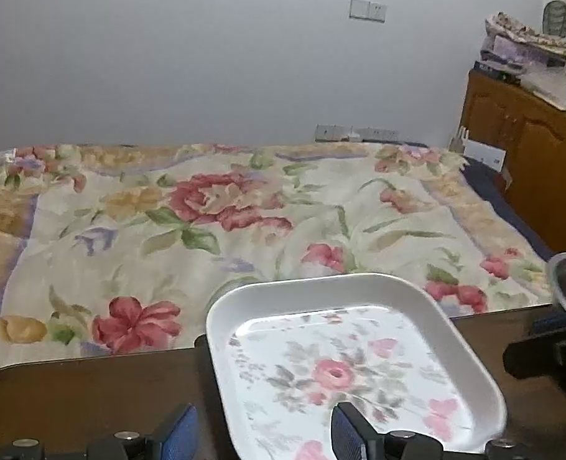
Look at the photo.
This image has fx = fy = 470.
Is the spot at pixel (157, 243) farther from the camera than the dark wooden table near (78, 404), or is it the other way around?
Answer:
the spot at pixel (157, 243)
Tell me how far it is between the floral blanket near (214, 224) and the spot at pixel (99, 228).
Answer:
approximately 22.7 cm
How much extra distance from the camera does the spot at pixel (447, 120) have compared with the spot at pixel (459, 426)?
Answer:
approximately 194.7 cm
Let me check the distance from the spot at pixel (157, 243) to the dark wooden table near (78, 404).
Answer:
approximately 63.4 cm
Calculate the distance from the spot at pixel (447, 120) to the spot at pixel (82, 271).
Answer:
approximately 193.8 cm
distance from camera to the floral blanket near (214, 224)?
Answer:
approximately 91.2 cm
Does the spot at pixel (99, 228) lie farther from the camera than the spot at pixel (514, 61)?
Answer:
no
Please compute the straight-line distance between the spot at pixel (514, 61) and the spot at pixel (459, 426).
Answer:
approximately 202.3 cm
